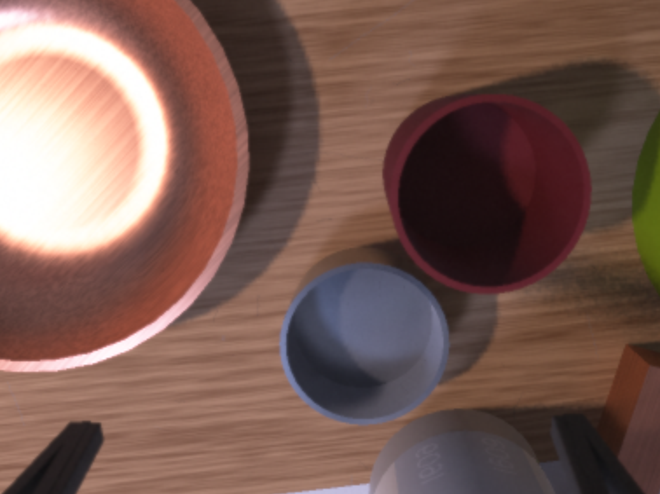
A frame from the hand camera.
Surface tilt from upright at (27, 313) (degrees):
48 degrees
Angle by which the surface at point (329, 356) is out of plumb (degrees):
90 degrees
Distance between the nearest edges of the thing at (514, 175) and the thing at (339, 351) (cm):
0.7cm
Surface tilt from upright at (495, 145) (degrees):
90 degrees
